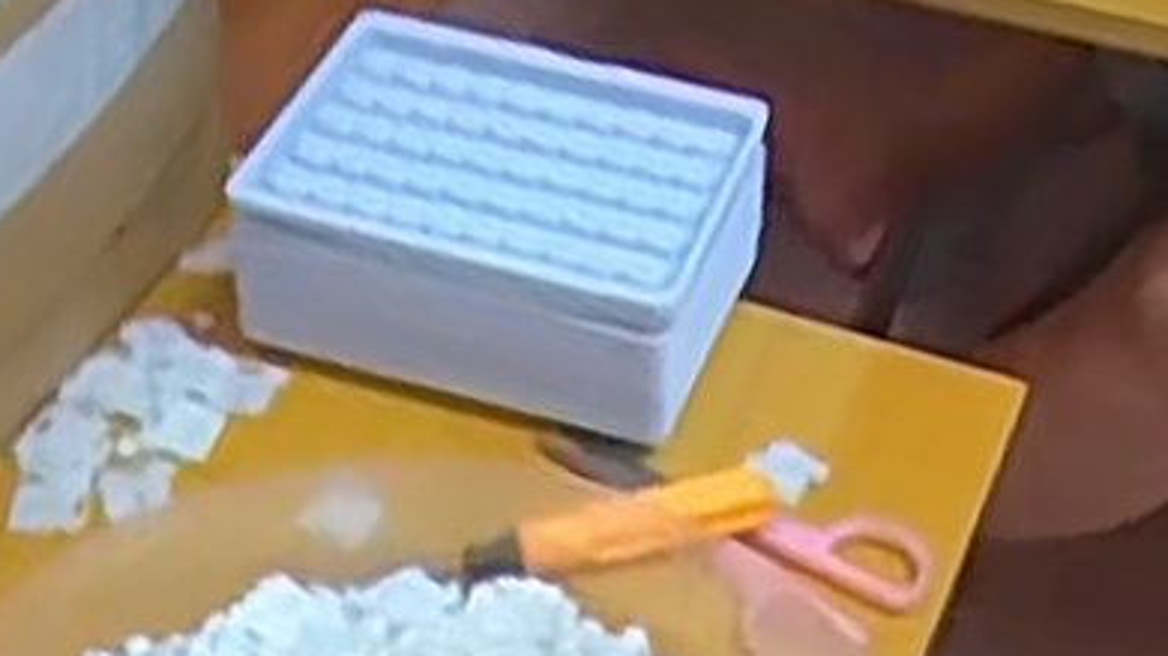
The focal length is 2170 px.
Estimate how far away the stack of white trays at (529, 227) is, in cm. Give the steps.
Edge pixels: (239, 163), (746, 287)
Physical size ≈ 15.3 cm
Size in pixels = √((746 - 239)² + (287 - 163)²) = 522 px
Depth = focal length × physical size / size in pixels = 2170 × 15.3 / 522 = 63.6 cm
